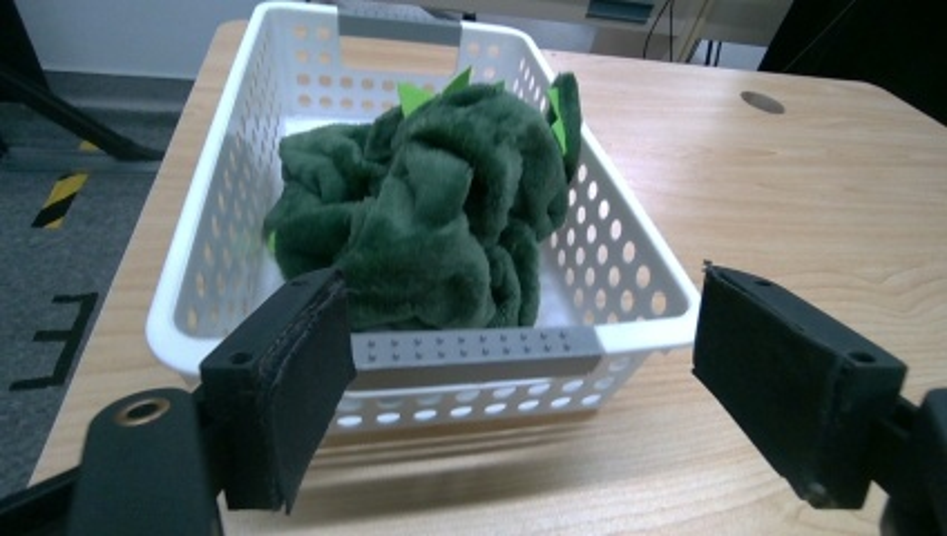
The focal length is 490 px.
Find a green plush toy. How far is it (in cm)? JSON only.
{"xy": [423, 204], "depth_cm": 16.8}
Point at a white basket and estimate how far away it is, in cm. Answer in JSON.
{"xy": [474, 374], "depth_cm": 14.3}
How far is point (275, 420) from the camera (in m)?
0.066
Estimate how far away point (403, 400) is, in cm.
17.3
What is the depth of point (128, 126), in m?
1.273
